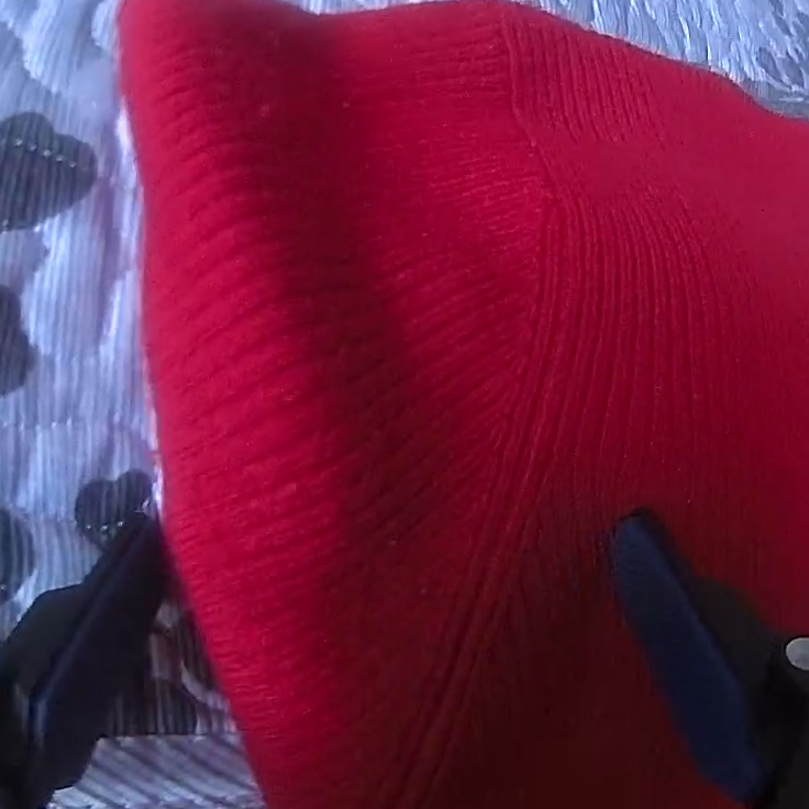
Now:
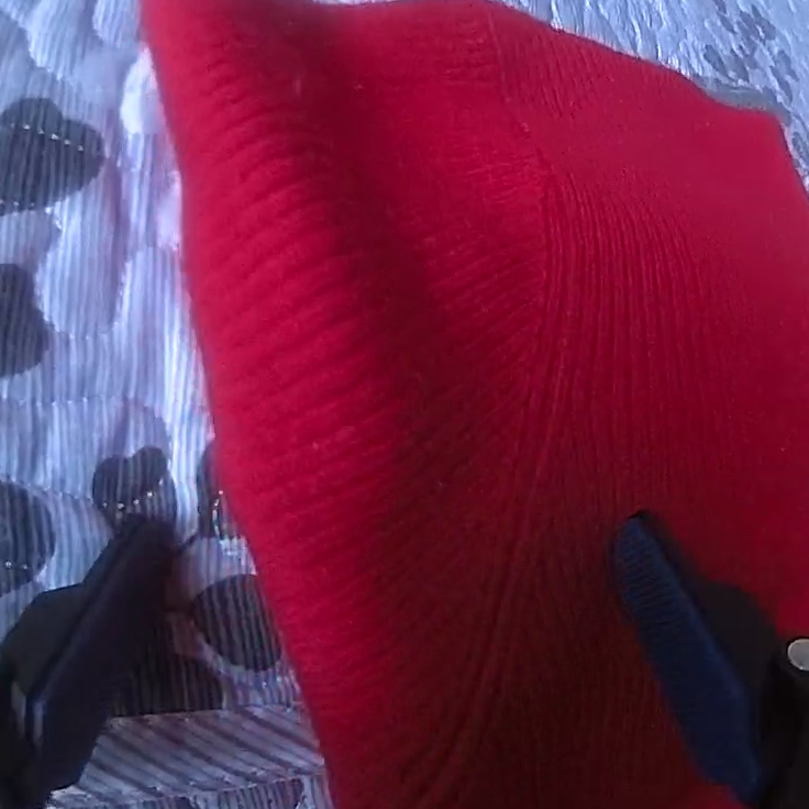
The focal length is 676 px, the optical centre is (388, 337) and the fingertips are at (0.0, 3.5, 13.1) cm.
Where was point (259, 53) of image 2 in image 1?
[229, 76]
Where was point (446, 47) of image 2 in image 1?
[453, 58]
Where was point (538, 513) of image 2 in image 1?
[504, 570]
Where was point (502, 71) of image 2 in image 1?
[515, 82]
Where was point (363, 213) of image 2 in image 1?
[324, 251]
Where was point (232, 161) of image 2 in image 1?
[185, 195]
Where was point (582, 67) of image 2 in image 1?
[611, 75]
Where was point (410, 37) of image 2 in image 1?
[412, 48]
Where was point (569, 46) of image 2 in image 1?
[601, 52]
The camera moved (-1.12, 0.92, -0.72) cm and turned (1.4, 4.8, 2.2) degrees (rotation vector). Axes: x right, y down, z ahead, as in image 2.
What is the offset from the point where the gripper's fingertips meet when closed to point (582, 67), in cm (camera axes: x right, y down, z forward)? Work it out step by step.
Same point in image 1: (611, 75)
Lens distortion: too large to triangulate
Depth: about 18.9 cm
Right of the camera: about 5.9 cm
Down from the camera: about -8.3 cm
Offset = (right, down, depth) - fingertips = (5.9, -8.3, 18.9) - (0.0, 3.5, 13.1) = (5.9, -11.8, 5.8) cm
Between the fingers? no
